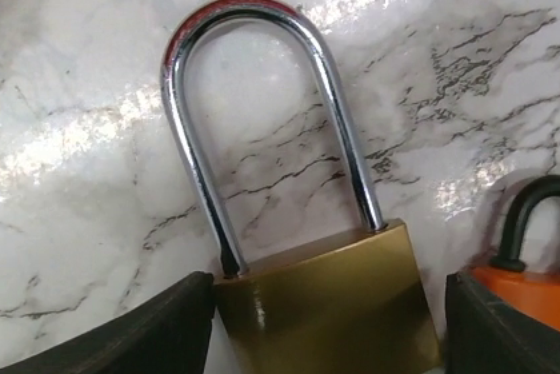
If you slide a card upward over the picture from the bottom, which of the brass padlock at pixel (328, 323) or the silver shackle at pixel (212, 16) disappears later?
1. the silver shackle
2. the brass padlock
1.
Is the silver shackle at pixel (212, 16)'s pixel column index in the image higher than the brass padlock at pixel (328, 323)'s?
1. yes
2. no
2.
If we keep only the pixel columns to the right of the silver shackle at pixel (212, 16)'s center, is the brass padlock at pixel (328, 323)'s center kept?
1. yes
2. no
1.
